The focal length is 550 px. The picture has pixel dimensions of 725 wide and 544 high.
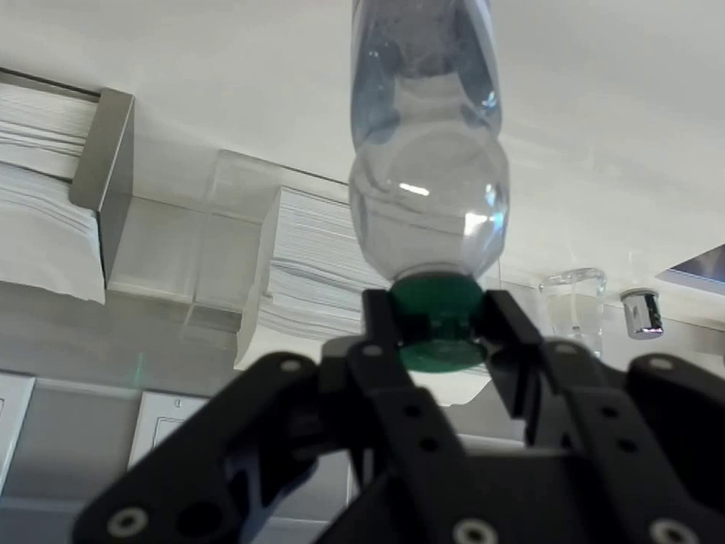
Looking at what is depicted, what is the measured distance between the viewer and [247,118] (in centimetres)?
46.0

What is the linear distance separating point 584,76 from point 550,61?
0.031m

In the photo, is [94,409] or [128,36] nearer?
[128,36]

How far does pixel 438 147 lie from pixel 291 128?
1.020 ft

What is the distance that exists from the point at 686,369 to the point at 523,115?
360mm

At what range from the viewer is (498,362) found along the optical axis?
0.503ft

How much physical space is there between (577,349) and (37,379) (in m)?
0.534

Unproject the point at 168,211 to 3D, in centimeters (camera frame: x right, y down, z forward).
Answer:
(-21.1, -6.5, 59.1)

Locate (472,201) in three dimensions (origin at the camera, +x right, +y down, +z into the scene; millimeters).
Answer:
(34, -22, 174)

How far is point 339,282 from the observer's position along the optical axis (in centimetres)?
49.1

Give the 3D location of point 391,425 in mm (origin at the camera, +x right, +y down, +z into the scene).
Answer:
(5, 26, 93)

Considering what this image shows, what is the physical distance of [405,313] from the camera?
0.525 ft

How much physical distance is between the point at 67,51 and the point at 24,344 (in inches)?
11.24

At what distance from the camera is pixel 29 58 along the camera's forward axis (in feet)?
1.353

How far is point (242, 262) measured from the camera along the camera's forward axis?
581mm

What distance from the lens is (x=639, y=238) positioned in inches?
23.79

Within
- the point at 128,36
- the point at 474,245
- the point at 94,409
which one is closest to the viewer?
the point at 474,245

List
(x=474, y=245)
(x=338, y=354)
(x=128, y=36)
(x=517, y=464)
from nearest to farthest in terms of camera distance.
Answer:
(x=517, y=464) → (x=338, y=354) → (x=474, y=245) → (x=128, y=36)

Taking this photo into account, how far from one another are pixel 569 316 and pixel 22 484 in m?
0.622

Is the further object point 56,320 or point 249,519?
point 56,320

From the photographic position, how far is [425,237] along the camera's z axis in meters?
0.174

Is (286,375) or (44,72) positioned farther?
(44,72)

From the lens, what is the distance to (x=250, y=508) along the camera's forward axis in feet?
0.323
